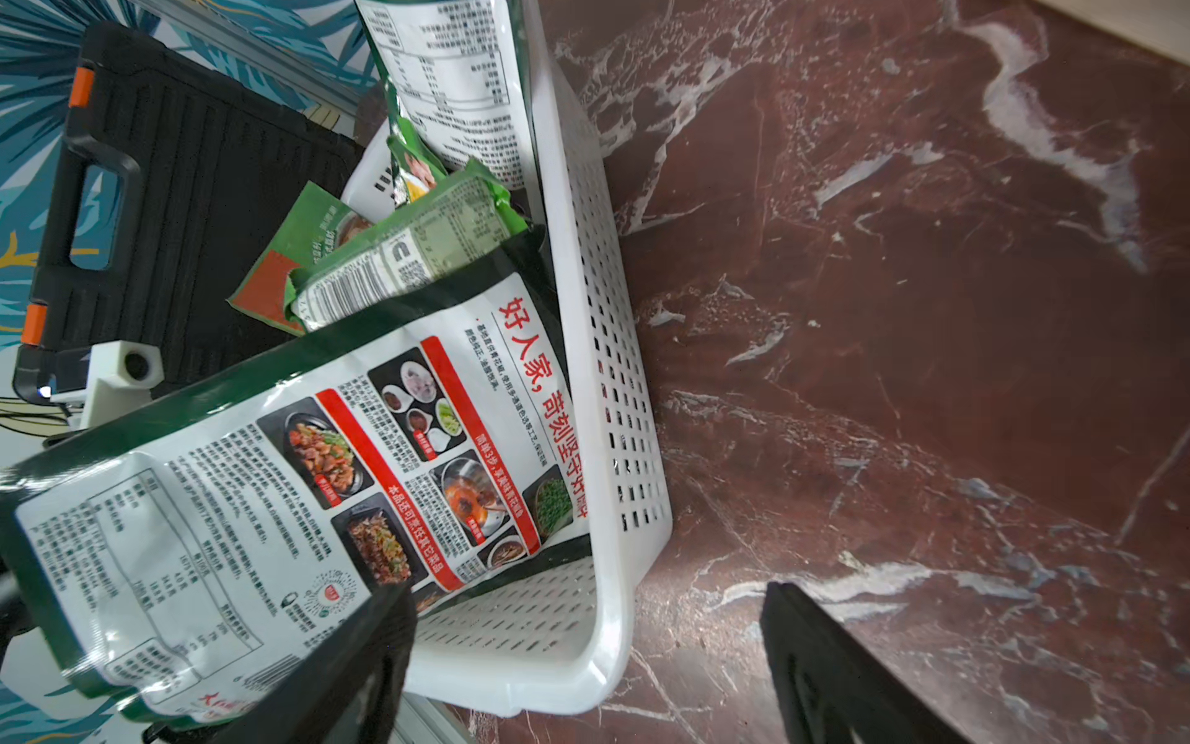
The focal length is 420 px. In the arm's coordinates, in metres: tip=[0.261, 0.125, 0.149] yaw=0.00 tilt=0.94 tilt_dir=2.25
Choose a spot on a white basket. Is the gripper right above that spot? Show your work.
White basket: pixel (530, 646)
Spot straight below the gripper: (780, 531)
Offset right in the picture: about -0.072 m
Offset up in the picture: about -0.039 m
Picture right, in the arm's axes = (cos(yaw), sin(yaw)) = (cos(0.00), sin(0.00)) = (1.000, 0.000)
Picture up, in the arm's axes = (-sin(yaw), cos(yaw)) = (0.000, 1.000)
Move = offset right * picture right + offset up * picture up = -0.072 * (1.000, 0.000) + (-0.039) * (0.000, 1.000) = (-0.072, -0.039) m
Target = tip + move = (0.261, 0.125) + (-0.072, -0.039) = (0.189, 0.086) m
Length of the move = sqrt((-0.072)^2 + (-0.039)^2) = 0.082 m
Lined up (within 0.02 m)? 0.082 >= 0.02, so no
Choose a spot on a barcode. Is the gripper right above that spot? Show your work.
Barcode: pixel (258, 677)
Spot straight below the gripper: (780, 531)
Offset right in the picture: about -0.171 m
Offset up in the picture: about -0.057 m
Picture right, in the arm's axes = (cos(yaw), sin(yaw)) = (cos(0.00), sin(0.00)) = (1.000, 0.000)
Picture up, in the arm's axes = (-sin(yaw), cos(yaw)) = (0.000, 1.000)
Move = offset right * picture right + offset up * picture up = -0.171 * (1.000, 0.000) + (-0.057) * (0.000, 1.000) = (-0.171, -0.057) m
Target = tip + move = (0.261, 0.125) + (-0.171, -0.057) = (0.090, 0.068) m
Length of the move = sqrt((-0.171)^2 + (-0.057)^2) = 0.180 m
Lined up (within 0.02 m)? 0.180 >= 0.02, so no
